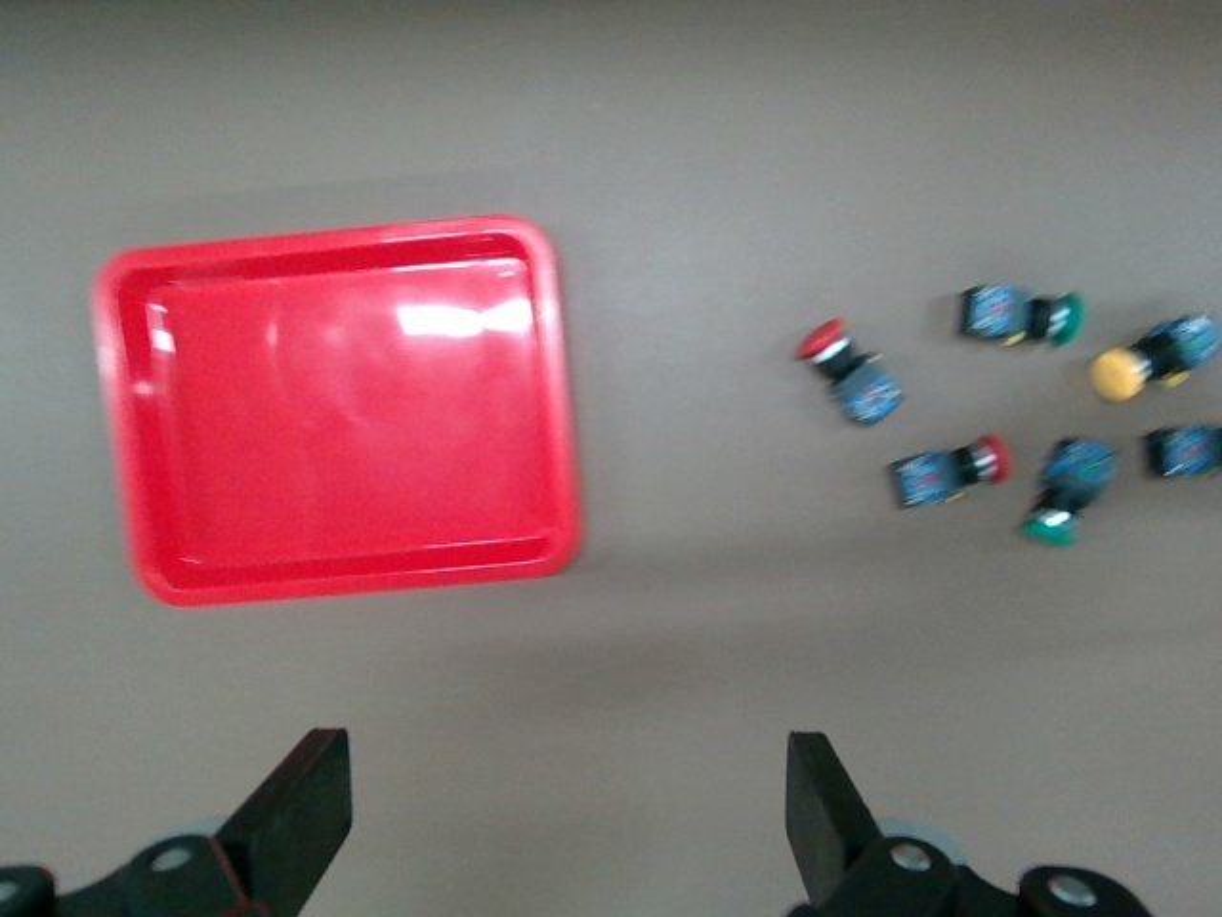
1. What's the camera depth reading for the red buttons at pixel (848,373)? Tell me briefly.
Somewhere near 54.3 centimetres.
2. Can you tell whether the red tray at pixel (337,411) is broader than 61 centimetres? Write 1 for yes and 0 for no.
0
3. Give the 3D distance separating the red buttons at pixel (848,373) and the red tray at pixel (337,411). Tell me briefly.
I get 38.6 centimetres.
